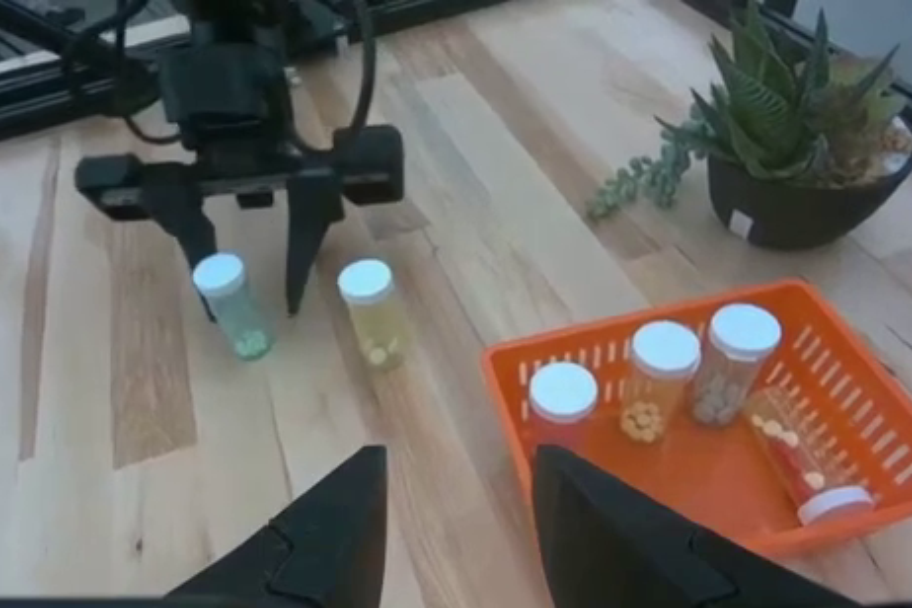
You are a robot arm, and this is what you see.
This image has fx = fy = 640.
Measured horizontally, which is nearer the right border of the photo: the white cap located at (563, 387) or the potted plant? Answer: The potted plant
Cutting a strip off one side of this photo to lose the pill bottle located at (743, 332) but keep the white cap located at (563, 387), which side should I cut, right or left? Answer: Right
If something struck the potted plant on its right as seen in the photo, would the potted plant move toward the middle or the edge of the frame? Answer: The middle
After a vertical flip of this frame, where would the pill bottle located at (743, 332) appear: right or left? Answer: Right
